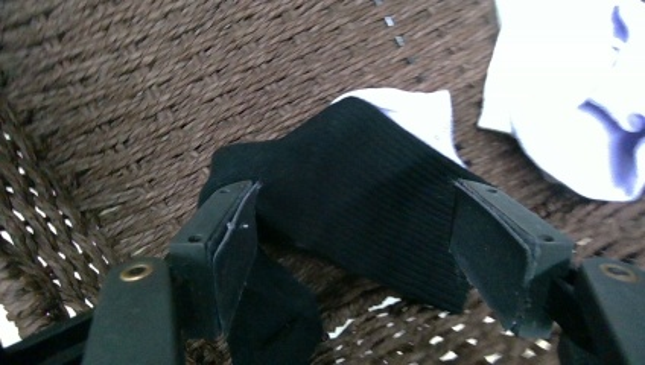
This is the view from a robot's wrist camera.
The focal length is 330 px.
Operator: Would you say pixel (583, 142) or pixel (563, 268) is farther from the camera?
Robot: Pixel (583, 142)
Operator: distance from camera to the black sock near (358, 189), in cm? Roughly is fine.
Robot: 15 centimeters
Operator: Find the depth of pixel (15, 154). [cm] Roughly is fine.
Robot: 14 centimeters
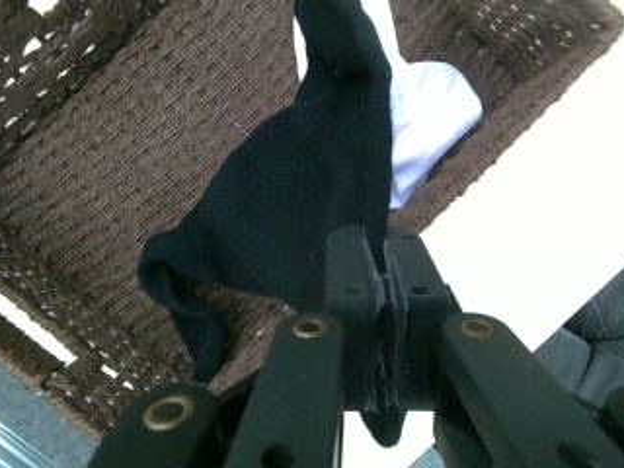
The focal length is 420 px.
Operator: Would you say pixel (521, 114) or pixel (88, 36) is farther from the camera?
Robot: Pixel (88, 36)
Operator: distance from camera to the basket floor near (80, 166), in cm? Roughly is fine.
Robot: 34 centimeters
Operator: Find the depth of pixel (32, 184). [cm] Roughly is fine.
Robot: 34 centimeters
